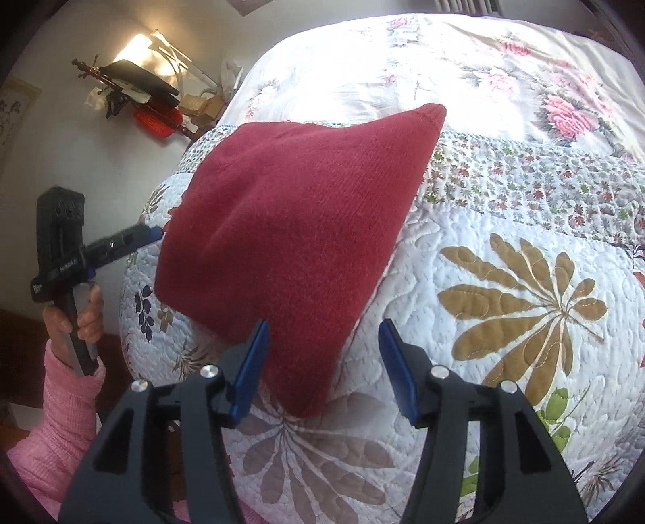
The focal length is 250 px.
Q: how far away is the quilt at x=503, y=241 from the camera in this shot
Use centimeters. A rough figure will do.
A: 17 cm
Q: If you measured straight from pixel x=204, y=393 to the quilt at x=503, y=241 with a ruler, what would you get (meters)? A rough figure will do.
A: 0.23 m
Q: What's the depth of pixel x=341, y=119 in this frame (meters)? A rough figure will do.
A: 0.56 m
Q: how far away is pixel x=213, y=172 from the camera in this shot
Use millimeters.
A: 222 mm
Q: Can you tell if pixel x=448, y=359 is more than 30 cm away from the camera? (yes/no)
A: No
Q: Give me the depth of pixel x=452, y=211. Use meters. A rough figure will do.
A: 0.21 m
